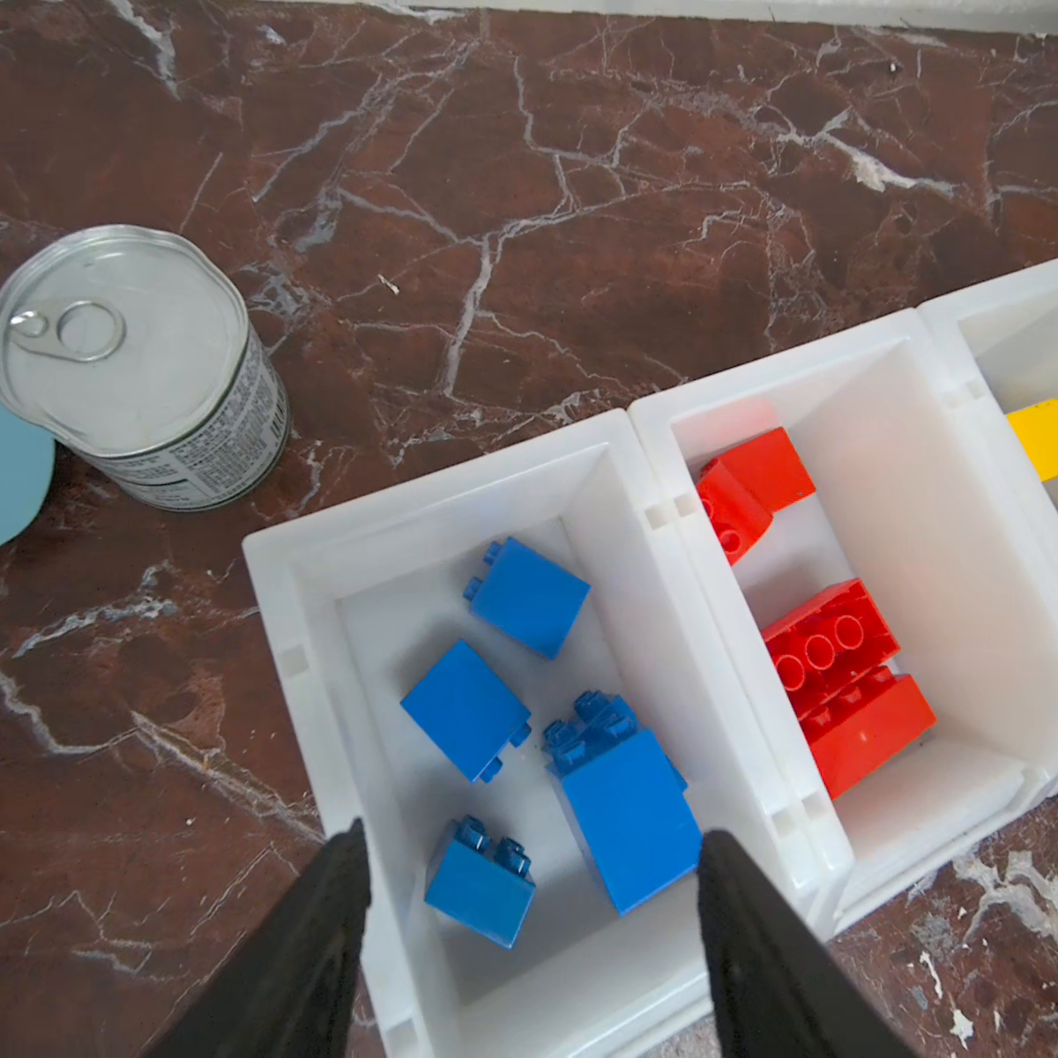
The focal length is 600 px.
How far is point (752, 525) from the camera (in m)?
0.240
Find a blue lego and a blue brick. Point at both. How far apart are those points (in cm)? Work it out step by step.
Blue lego: at (527, 597), depth ≈ 23.5 cm
Blue brick: at (480, 890), depth ≈ 19.2 cm
Gap in the image plane ≈ 8.5 cm
Depth gap = 23.5 − 19.2 = 4.3 cm
Straight-line distance = √(gap in the image plane² + depth gap²) = √(8.5² + 4.3²) = 9.5 cm
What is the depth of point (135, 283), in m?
0.197
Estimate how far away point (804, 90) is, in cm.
34.7
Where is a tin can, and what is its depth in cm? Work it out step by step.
Pixel: (127, 358)
Opposite edges: (82, 456), (215, 266)
Span in the image = √((215 − 82)² + (456 − 266)²) = 232 px
Real span ≈ 7.2 cm
Distance = focal length × real span ÷ span in the image = 600 × 7.2 ÷ 232 = 18.6 cm
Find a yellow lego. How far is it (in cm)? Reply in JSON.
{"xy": [1044, 428], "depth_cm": 27.2}
